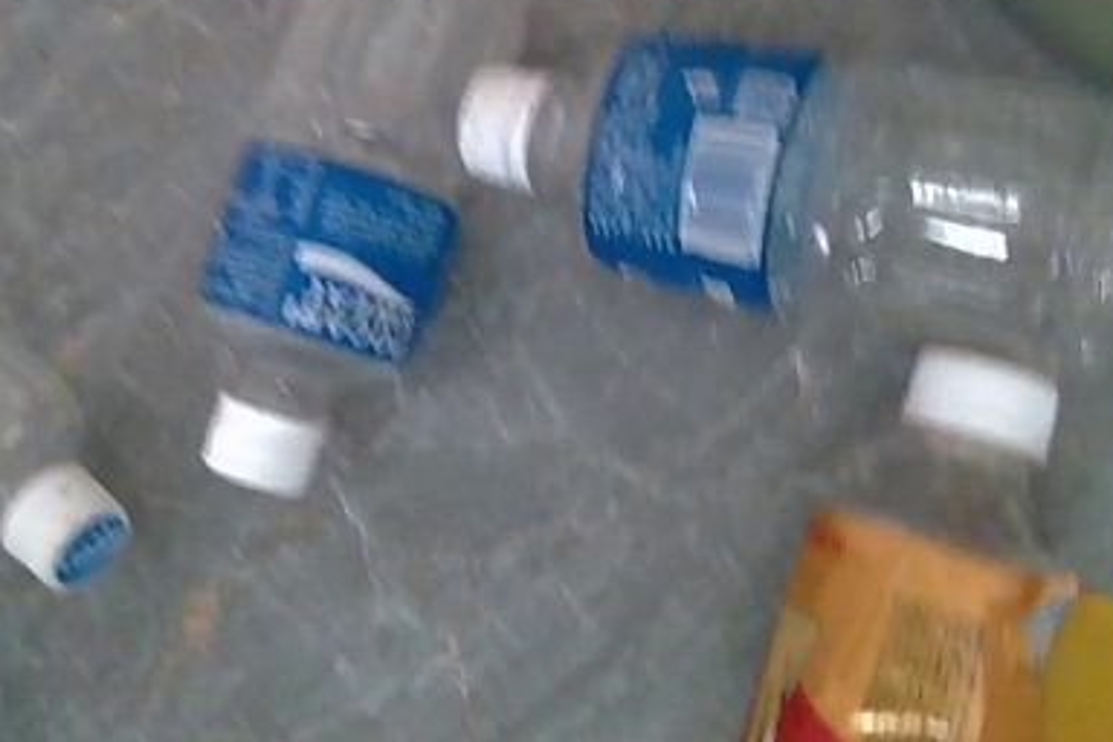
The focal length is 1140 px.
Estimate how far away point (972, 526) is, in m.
0.26
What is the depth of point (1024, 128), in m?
0.23
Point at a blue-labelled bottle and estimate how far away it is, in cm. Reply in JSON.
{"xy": [978, 207], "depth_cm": 23.0}
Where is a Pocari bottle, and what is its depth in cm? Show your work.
Position in the image: (334, 227)
Edge pixels: (238, 167), (456, 236)
Size in pixels = √((456 − 238)² + (236 − 167)²) = 229 px
Physical size ≈ 6.1 cm
Distance from the camera = focal length × physical size ÷ size in pixels = 1140 × 6.1 ÷ 229 = 30.4 cm
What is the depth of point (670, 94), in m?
0.26
